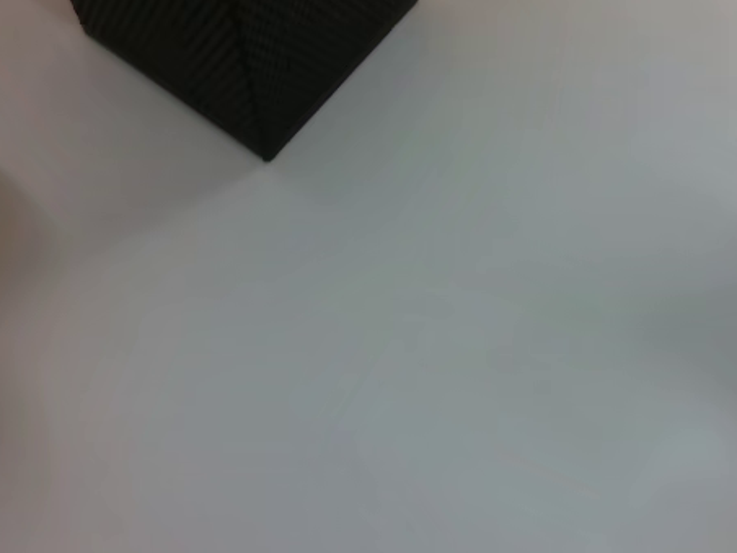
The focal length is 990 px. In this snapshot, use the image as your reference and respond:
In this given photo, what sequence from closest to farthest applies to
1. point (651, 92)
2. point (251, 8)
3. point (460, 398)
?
point (251, 8), point (460, 398), point (651, 92)

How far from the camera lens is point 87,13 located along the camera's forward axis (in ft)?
0.925

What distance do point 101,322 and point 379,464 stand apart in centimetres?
8.2

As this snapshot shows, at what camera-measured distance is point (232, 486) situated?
0.244m

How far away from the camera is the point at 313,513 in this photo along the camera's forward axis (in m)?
0.242

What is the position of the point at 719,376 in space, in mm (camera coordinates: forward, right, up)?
(255, 90, -26)

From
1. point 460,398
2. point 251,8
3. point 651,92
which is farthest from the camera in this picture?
point 651,92

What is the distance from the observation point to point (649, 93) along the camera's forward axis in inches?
11.35

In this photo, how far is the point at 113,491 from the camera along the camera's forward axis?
24.4 centimetres

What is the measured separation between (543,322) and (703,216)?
0.180 feet

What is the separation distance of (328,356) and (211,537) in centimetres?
5.4

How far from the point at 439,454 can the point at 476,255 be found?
2.20 inches

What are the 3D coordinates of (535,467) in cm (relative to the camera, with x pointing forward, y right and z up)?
(24.6, 4.2, -4.8)

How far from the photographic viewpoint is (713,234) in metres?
0.271

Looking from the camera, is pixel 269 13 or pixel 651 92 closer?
pixel 269 13

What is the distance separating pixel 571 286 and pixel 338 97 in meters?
0.086

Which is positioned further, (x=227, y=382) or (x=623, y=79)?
(x=623, y=79)

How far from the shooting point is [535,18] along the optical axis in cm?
29.8

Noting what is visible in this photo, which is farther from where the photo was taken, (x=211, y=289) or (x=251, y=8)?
(x=211, y=289)

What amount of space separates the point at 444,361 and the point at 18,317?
0.112 m

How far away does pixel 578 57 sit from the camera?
293mm

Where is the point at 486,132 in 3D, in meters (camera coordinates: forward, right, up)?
(0.283, 0.033, 0.041)

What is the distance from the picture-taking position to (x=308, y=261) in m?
0.268
